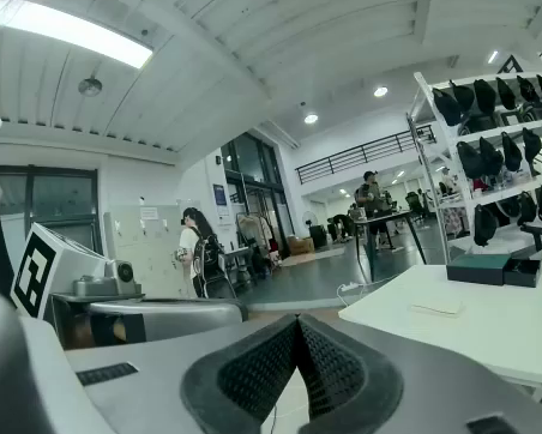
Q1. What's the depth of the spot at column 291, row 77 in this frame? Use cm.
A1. Approximately 179.6 cm

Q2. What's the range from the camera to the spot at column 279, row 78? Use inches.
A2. Approximately 71.7 in

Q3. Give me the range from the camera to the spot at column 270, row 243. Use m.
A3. Approximately 4.476 m

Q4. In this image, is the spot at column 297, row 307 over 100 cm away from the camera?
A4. Yes

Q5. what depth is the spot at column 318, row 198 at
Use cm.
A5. Approximately 612.0 cm

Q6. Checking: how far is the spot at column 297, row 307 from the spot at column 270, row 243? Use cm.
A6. Approximately 250.5 cm

